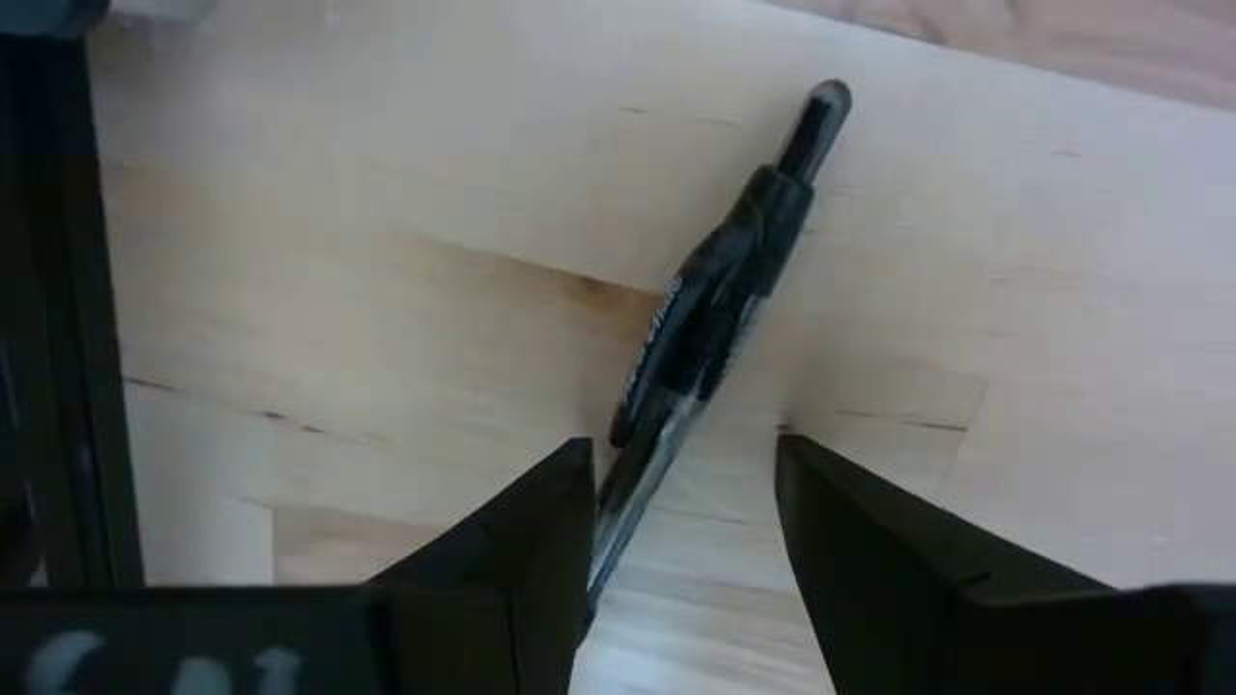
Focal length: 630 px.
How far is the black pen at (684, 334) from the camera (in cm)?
9.7
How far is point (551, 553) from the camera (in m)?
0.072
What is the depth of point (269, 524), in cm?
13.6
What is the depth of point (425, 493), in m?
0.127
